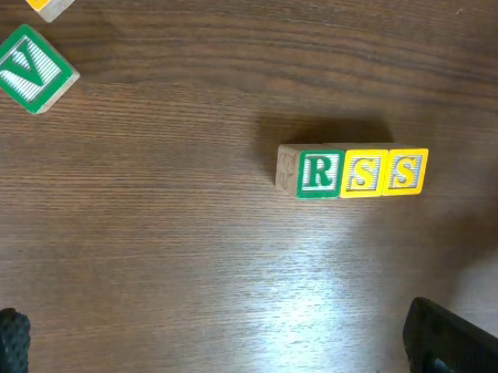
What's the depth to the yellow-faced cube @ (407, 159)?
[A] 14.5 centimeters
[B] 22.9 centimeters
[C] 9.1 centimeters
B
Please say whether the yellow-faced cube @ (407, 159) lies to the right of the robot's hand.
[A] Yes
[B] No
A
